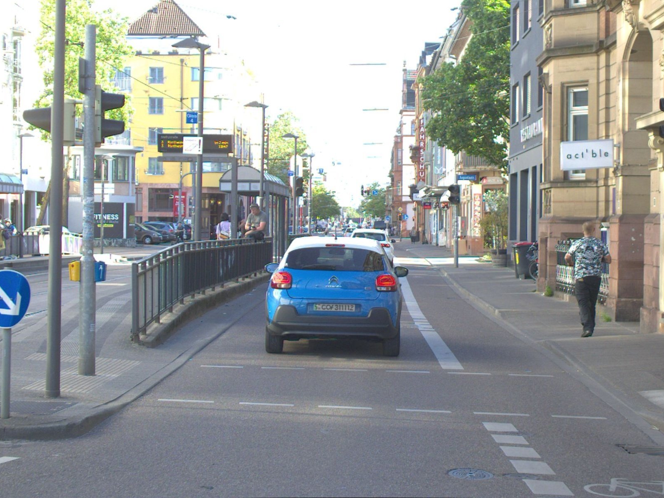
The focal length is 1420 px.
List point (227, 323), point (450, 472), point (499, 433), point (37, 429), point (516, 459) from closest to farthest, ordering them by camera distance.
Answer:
point (450, 472) < point (516, 459) < point (37, 429) < point (499, 433) < point (227, 323)

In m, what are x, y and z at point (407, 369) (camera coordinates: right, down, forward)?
(0.82, 1.30, 15.51)

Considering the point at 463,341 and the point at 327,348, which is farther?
the point at 463,341

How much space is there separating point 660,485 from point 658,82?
17314 mm

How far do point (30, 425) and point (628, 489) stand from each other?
413 centimetres

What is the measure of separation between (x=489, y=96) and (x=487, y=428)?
51.5 metres

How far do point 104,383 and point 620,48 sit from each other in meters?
20.4

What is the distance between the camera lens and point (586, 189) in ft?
105

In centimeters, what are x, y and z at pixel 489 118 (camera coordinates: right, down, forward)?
(668, -546, 6002)

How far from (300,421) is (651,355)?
307 inches

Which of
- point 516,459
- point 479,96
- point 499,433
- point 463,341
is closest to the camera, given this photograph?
point 516,459

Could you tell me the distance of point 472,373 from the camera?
593 inches

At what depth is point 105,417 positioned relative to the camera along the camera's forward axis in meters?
10.2

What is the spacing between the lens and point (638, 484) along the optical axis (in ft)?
26.8

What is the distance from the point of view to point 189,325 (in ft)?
65.2

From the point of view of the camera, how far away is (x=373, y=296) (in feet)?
55.6

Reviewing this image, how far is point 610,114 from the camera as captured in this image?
31.4 metres

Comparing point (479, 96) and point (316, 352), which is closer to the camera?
point (316, 352)

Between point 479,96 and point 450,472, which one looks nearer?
point 450,472

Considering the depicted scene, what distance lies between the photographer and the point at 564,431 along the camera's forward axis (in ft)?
35.3

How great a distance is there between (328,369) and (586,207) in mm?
17989

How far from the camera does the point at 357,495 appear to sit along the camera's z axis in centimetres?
751

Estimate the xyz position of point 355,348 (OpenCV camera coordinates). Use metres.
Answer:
(0.30, 1.25, 18.07)
